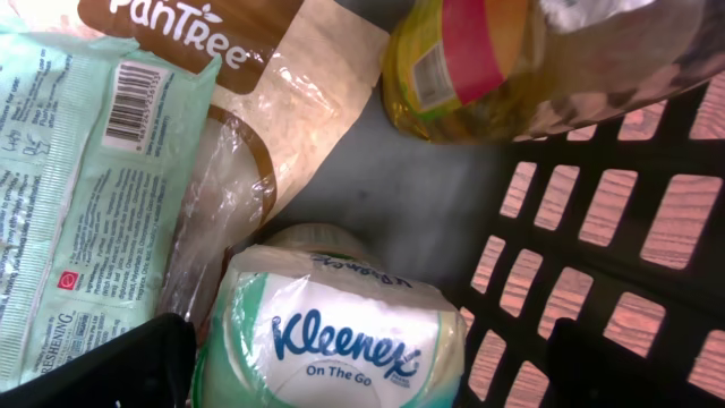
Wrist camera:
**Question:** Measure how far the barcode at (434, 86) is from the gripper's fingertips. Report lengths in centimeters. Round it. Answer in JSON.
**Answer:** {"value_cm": 8}

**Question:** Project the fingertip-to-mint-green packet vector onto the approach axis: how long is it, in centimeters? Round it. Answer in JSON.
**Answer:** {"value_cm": 5}

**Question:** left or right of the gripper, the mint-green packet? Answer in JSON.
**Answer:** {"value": "left"}

